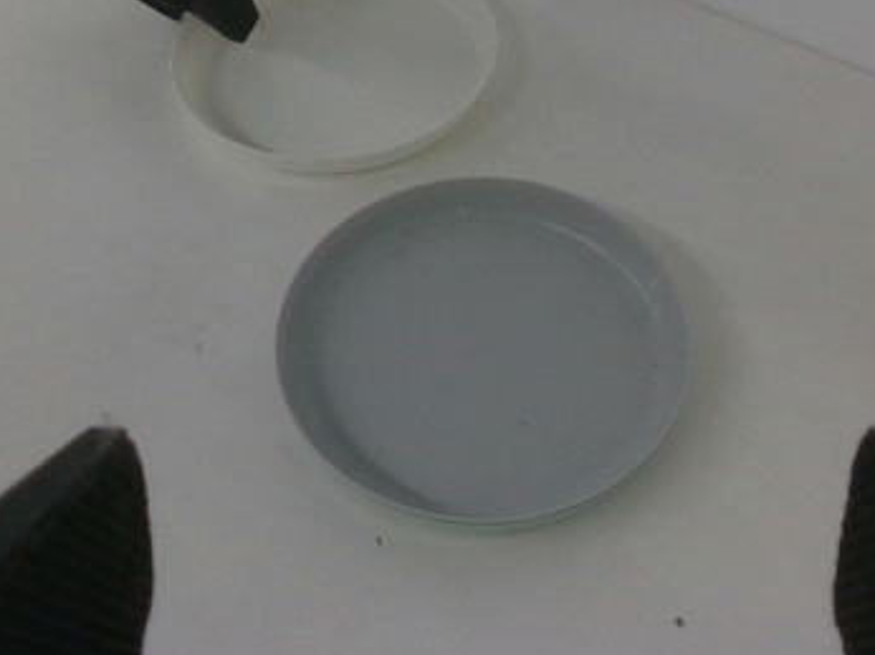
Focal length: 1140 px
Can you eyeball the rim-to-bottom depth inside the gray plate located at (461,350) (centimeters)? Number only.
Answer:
1.1
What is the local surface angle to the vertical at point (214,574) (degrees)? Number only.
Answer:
90
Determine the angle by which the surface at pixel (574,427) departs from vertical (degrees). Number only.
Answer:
89
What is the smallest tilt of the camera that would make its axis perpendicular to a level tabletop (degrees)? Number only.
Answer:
37
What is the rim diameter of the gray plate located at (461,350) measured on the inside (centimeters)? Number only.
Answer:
17.7
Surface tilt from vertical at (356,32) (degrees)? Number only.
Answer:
90
